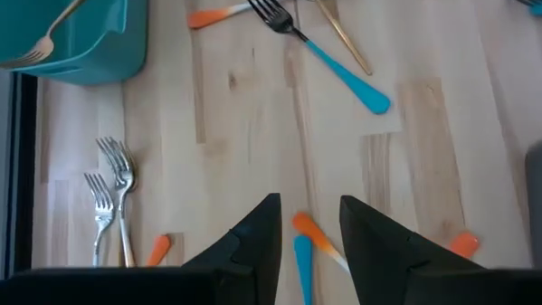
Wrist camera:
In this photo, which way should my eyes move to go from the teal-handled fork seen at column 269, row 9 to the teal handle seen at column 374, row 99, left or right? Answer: Right
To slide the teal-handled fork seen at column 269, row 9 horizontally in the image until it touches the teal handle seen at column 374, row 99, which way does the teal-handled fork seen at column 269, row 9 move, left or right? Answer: Right
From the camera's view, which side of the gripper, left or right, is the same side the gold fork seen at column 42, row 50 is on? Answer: Left
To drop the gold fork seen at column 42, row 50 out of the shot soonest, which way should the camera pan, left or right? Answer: Right
